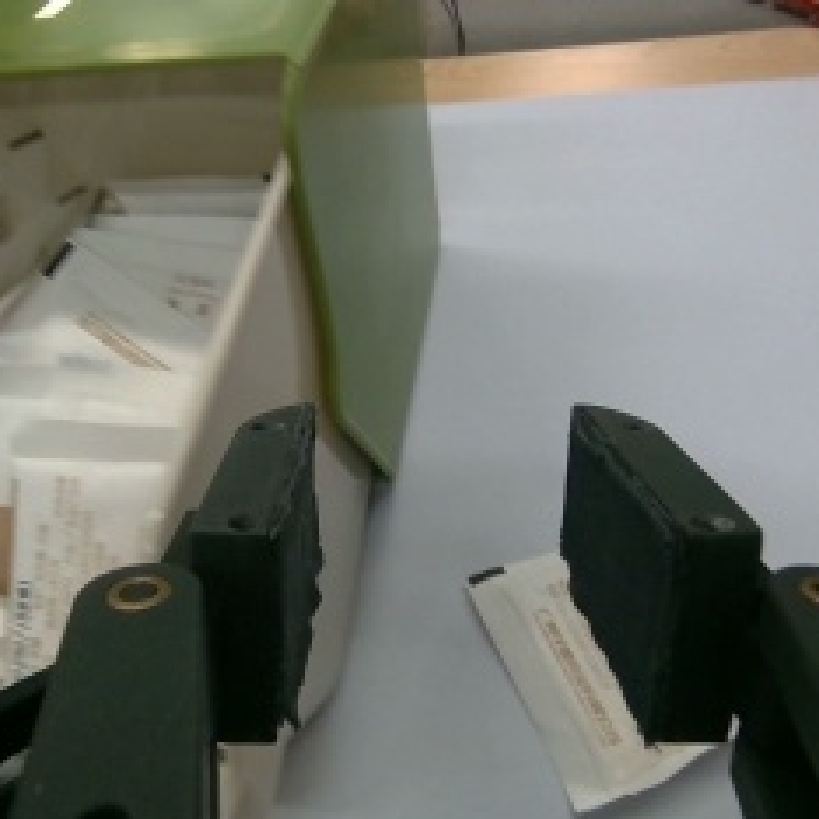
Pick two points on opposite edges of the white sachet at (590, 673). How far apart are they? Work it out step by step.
True size ≈ 5.9 cm
Edges: (536, 562), (647, 788)
Size in the image = sqrt((647 - 536)^2 + (788 - 562)^2) = 252 px
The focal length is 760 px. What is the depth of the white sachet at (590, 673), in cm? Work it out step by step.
Distance = focal length * true size / size in the image = 760 * 5.9 / 252 = 17.8 cm
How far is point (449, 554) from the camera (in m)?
0.212
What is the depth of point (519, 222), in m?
0.305
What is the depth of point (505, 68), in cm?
42.6
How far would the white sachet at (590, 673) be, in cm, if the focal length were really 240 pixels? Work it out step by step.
Distance = focal length * true size / size in the image = 240 * 5.9 / 252 = 5.6 cm
